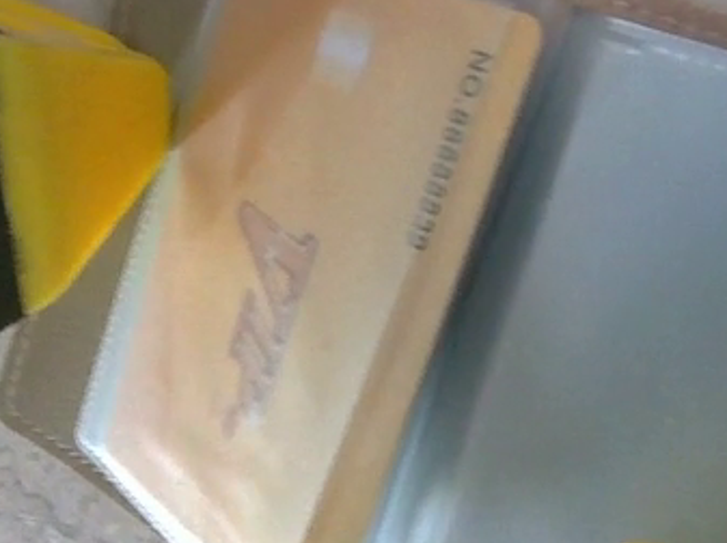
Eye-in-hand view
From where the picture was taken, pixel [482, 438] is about 107 mm away.
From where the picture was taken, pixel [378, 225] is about 108 mm away.
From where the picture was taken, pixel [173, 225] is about 133 mm away.
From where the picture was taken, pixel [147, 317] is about 138 mm away.
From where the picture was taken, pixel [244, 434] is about 125 mm away.
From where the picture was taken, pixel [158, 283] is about 136 mm away.
